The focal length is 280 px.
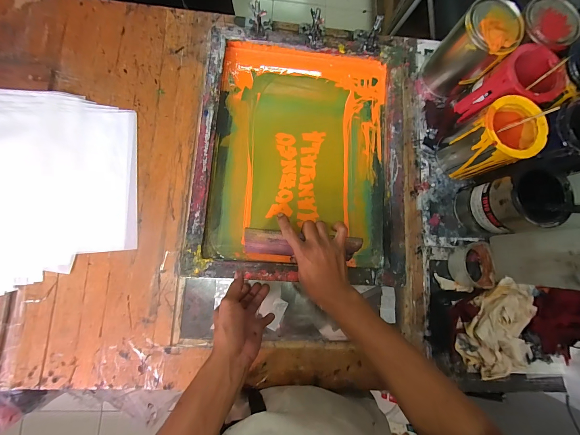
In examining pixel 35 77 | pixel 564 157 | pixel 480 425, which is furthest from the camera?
pixel 35 77

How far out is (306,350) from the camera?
51.4cm

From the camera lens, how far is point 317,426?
330 mm

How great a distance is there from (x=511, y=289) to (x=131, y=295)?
0.714 meters

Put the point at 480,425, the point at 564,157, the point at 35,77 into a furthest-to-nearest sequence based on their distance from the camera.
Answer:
the point at 35,77 → the point at 564,157 → the point at 480,425

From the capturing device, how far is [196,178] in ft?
1.660

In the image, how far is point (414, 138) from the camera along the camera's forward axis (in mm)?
592

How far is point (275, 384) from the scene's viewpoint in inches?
19.68

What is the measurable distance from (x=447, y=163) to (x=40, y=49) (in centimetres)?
85.1

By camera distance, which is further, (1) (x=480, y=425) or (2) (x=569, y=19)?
(2) (x=569, y=19)

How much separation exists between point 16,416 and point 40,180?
580mm

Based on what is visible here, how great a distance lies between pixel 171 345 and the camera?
0.491 metres

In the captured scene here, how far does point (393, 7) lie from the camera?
3.933ft

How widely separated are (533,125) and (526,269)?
0.252 metres

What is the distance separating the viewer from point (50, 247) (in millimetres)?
479

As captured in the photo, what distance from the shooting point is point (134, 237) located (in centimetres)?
51.1

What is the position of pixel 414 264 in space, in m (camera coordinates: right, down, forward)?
(0.250, 0.094, 0.554)

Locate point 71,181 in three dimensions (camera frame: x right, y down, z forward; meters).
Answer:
(-0.401, -0.066, 0.506)

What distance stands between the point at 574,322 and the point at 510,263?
0.160 meters

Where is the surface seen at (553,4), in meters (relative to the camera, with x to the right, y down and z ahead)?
(0.464, -0.375, 0.487)

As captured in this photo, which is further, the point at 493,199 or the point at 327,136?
the point at 327,136

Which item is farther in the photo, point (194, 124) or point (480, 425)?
point (194, 124)

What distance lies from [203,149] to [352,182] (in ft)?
0.980
